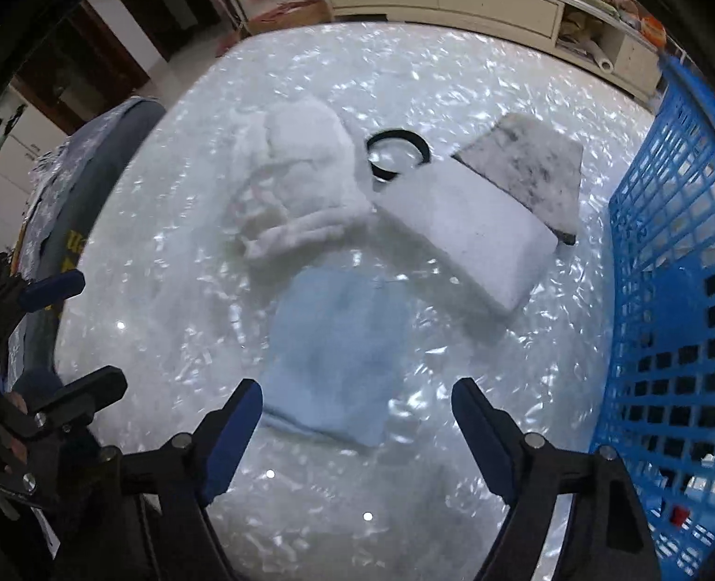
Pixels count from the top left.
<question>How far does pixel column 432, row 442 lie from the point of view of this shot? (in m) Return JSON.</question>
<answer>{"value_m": 0.121}</answer>
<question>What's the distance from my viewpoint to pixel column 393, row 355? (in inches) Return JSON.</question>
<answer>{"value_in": 5.4}</answer>
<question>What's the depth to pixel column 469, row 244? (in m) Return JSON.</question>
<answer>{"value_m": 0.125}</answer>
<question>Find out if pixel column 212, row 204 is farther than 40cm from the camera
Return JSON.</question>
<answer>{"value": false}</answer>
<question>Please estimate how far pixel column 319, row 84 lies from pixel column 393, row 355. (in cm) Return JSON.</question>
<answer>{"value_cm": 24.1}</answer>
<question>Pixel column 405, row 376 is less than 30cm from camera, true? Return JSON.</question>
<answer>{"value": true}</answer>
